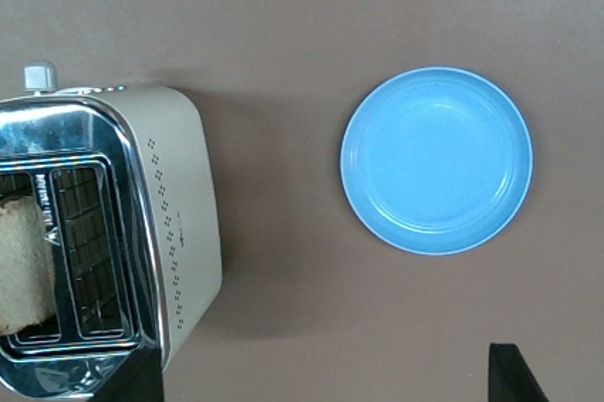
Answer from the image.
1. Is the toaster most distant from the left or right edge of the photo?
Right.
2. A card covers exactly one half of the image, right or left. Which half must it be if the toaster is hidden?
Left.
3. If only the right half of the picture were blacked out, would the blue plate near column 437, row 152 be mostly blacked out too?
Yes.
